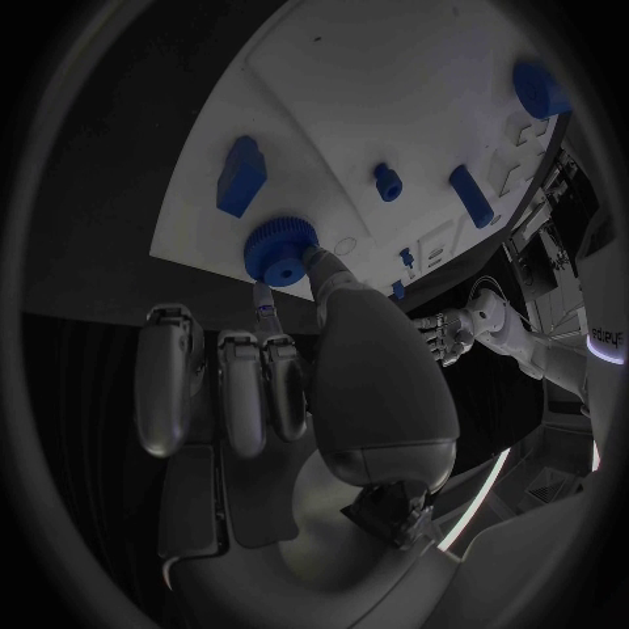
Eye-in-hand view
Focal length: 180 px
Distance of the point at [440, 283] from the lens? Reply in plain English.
The depth is 448 mm.
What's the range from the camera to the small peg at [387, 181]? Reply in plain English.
The small peg at [387, 181] sits about 76 mm away.
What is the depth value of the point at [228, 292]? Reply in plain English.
177 mm from the camera.
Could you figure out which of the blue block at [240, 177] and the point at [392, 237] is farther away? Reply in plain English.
The point at [392, 237], by depth.
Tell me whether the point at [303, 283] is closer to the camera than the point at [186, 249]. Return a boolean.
False
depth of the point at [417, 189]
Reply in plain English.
It's about 99 mm away.
